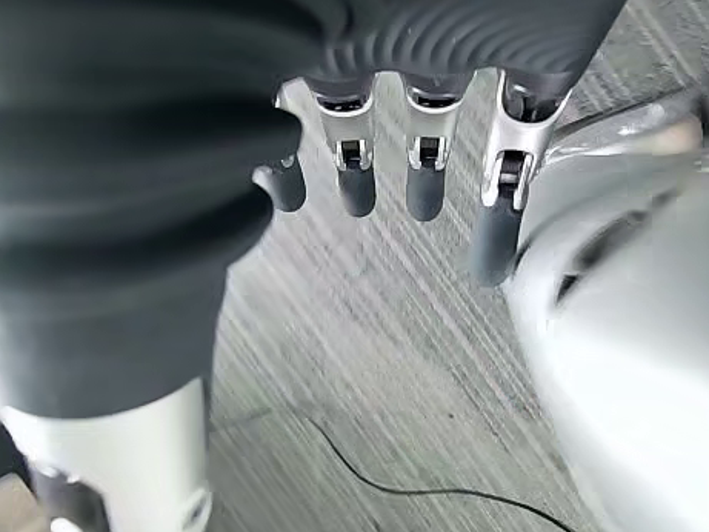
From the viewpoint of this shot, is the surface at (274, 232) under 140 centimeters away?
yes
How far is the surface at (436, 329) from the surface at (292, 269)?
27.7 centimeters
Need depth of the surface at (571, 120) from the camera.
56.0 centimeters
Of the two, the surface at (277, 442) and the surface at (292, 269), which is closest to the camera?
the surface at (292, 269)
